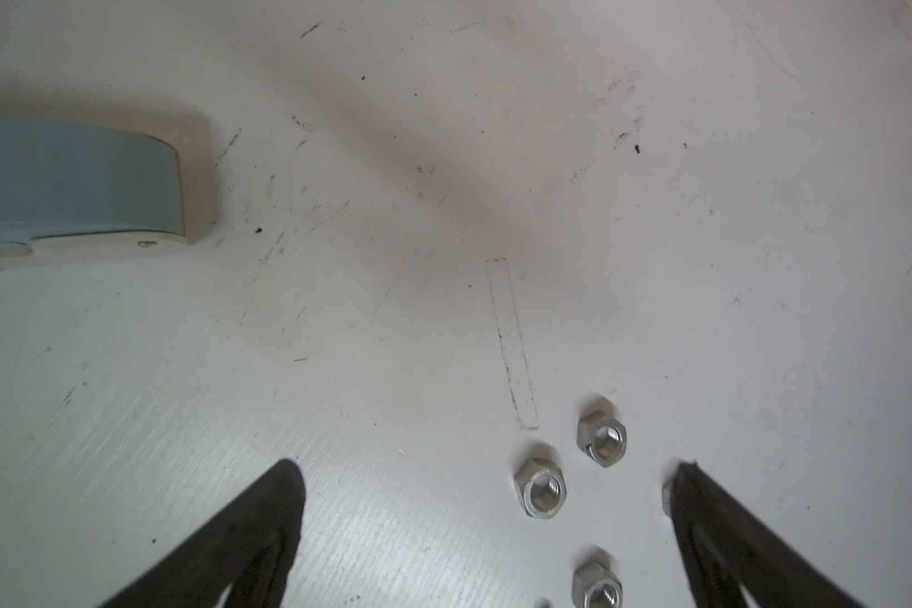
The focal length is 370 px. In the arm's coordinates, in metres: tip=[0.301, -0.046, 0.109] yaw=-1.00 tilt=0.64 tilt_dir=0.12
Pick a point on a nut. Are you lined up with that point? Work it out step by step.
Nut: at (539, 479)
Spot straight below the gripper: (423, 402)
Offset right in the image ≈ 0.060 m
Offset up in the image ≈ -0.040 m
Image right, in the arm's axes = (cos(yaw), sin(yaw)) = (cos(-1.00), sin(-1.00)) = (0.540, -0.841)
Image up, in the arm's axes = (-sin(yaw), cos(yaw)) = (0.841, 0.540)
Move = offset right × image right + offset up × image up = 0.060 × (0.540, -0.841) + (-0.040) × (0.841, 0.540) = (-0.001, -0.072) m
Goal = tip + move = (0.301, -0.046) + (-0.001, -0.072) = (0.300, -0.118) m
Length of the move = √((-0.001)² + (-0.072)²) = 0.072 m
Lined up (within 0.02 m)? 0.072 ≥ 0.02, so no
